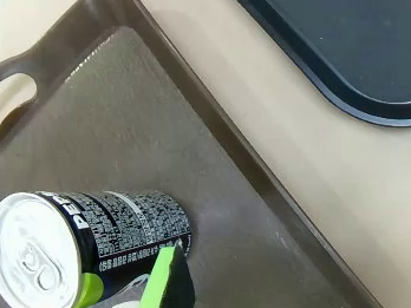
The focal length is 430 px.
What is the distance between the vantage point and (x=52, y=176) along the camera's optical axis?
0.30 m

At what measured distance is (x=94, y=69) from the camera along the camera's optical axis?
0.957 feet

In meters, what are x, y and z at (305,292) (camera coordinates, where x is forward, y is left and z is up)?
(0.238, -0.056, -0.083)

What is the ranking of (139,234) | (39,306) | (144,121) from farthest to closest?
(144,121) > (139,234) > (39,306)

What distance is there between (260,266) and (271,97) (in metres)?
0.10

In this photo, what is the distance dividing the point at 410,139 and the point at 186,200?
0.14 metres

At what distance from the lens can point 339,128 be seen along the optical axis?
0.779 feet

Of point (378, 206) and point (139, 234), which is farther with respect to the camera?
point (378, 206)

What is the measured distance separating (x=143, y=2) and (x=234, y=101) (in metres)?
0.10

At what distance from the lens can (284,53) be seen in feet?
0.82

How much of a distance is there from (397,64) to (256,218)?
0.12m

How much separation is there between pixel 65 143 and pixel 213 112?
11.4cm

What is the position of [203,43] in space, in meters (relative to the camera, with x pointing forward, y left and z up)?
(0.268, 0.002, 0.071)

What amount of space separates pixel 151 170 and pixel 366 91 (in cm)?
14.1

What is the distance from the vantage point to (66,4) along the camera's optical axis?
12.17 inches

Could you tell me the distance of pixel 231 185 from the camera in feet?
0.83

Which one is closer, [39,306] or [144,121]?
[39,306]

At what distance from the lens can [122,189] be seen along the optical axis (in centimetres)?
27.9

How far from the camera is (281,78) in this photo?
9.84 inches

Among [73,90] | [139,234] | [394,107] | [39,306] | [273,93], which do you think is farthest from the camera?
[73,90]

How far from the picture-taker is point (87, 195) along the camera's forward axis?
0.19 meters

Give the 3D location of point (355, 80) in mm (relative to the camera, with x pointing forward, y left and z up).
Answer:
(233, -86, 42)

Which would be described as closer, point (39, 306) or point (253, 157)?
point (39, 306)
